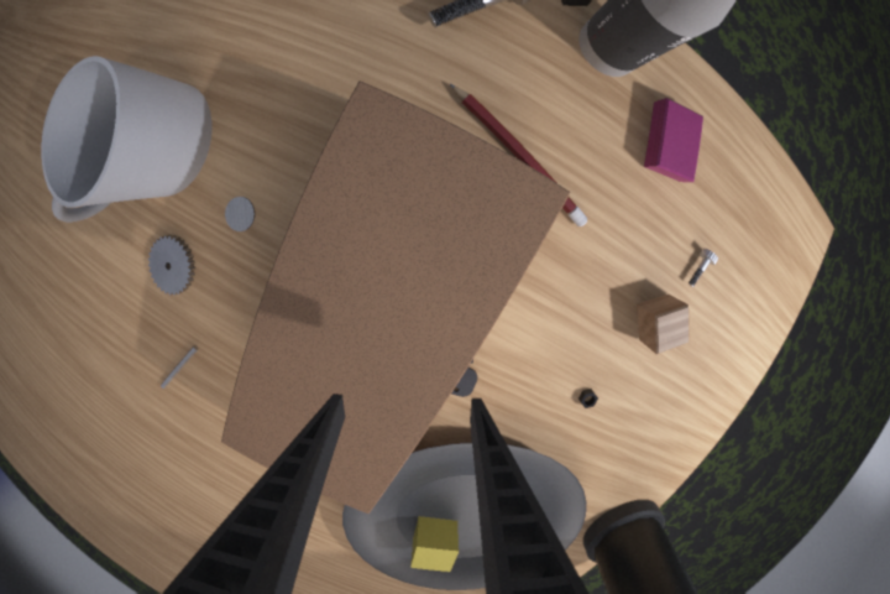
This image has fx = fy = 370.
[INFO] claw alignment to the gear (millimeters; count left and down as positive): 185, -29
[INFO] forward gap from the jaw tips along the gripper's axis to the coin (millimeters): 119
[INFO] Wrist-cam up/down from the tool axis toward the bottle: up
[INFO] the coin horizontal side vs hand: left
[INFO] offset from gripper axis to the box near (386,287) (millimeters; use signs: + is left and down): 11, -31
